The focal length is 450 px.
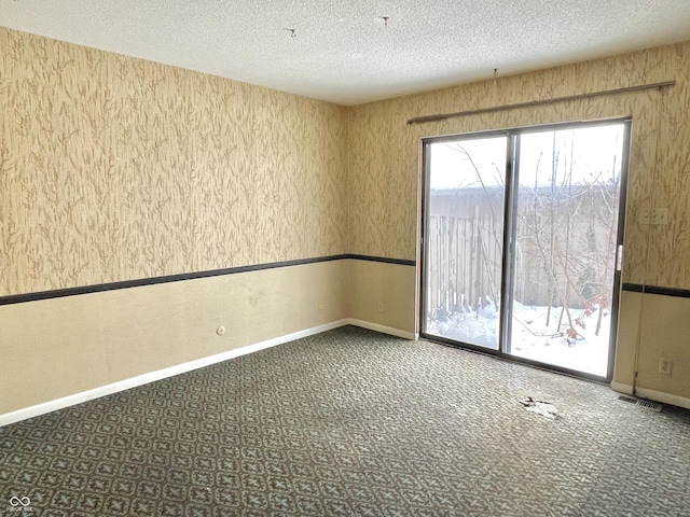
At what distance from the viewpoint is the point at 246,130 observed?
4.11 m

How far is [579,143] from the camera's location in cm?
355

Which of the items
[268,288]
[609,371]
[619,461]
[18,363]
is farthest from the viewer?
[268,288]

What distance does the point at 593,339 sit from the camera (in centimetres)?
362

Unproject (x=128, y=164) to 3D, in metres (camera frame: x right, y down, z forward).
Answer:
(-1.64, -0.72, 3.38)

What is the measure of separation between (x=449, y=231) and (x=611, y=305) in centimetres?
157

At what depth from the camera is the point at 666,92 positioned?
10.1 feet

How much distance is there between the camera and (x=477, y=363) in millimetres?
3982

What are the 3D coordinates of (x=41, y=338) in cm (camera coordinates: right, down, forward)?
(-206, 54, 302)

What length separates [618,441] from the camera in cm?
270

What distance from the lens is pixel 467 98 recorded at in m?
4.08

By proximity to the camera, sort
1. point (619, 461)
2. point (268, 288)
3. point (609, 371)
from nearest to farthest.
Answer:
point (619, 461)
point (609, 371)
point (268, 288)

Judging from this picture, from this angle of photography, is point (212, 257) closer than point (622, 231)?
No

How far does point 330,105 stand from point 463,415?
3440 millimetres

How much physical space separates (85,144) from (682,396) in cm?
458

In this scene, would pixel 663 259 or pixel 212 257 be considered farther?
pixel 212 257

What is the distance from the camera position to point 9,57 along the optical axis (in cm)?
281

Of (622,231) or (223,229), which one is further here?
(223,229)

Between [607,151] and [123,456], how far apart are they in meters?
3.91

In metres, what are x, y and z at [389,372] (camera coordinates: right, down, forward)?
(0.38, 0.97, 3.79)

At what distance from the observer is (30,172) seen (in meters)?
2.93

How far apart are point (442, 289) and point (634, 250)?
175cm

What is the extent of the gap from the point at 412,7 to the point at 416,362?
281cm
